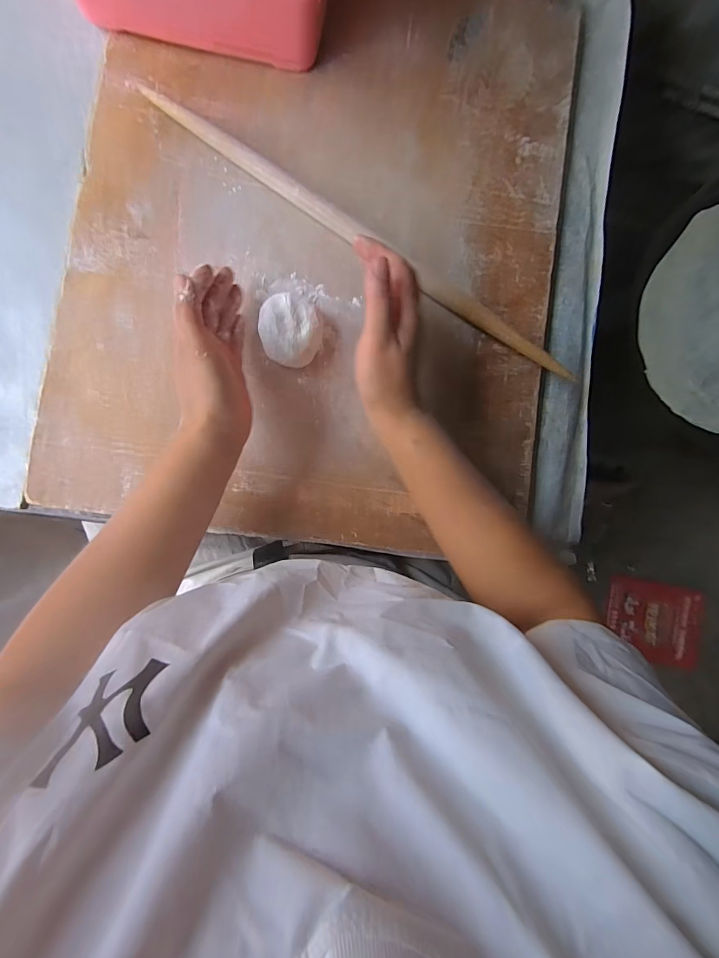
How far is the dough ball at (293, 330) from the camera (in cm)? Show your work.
Endpoints: (289, 291), (289, 368)
Actual span ≈ 7.1 cm
Apparent span = 368 - 291 = 77 px
Focal length ≈ 410 px
Distance from the camera = focal length * actual span / apparent span = 410 * 7.1 / 77 = 37.8 cm
